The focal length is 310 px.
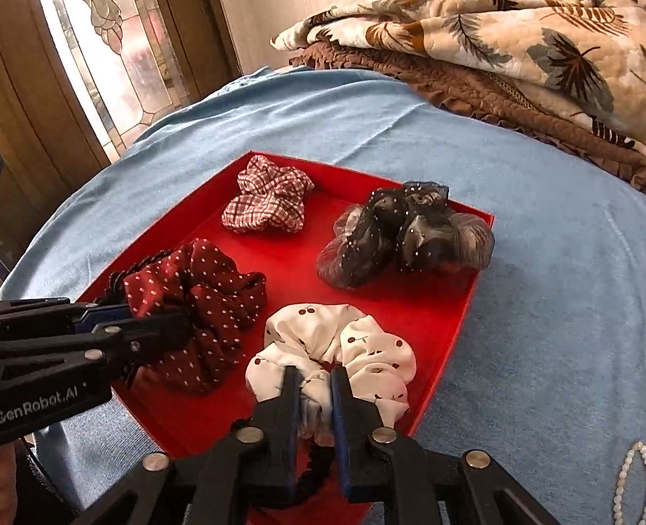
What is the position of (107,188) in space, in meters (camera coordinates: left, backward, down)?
(0.337, -0.390, -0.128)

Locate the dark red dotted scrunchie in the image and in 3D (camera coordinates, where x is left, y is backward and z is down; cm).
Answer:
[201, 300], at (6.4, -15.2, 1.9)

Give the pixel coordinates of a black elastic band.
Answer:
[311, 470]

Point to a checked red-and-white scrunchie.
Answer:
[271,195]

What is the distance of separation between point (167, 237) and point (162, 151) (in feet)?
0.97

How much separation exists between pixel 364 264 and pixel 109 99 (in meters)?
0.97

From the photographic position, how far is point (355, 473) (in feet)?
0.20

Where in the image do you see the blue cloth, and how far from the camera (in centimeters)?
(565, 260), 20.1 centimeters

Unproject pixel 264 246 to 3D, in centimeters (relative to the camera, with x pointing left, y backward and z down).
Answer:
(4.5, -23.7, -1.3)

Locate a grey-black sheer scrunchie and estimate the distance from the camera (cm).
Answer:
(406, 235), 15.9 cm

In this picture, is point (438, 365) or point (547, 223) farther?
point (547, 223)

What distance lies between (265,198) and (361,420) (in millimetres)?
191

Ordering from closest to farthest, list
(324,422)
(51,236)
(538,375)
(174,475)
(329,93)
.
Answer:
(174,475)
(324,422)
(538,375)
(51,236)
(329,93)

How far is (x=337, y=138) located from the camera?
37.1 centimetres

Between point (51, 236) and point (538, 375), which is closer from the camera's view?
point (538, 375)

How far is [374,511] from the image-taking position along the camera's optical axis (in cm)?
10.9

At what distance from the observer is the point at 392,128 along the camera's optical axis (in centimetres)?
38.2

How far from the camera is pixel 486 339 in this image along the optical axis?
168mm

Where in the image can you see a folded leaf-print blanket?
[540, 35]

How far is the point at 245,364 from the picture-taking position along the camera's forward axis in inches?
6.55

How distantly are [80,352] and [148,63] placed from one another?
103.2 centimetres

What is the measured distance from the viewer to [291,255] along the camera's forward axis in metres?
0.23

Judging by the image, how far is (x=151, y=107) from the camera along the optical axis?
797 millimetres
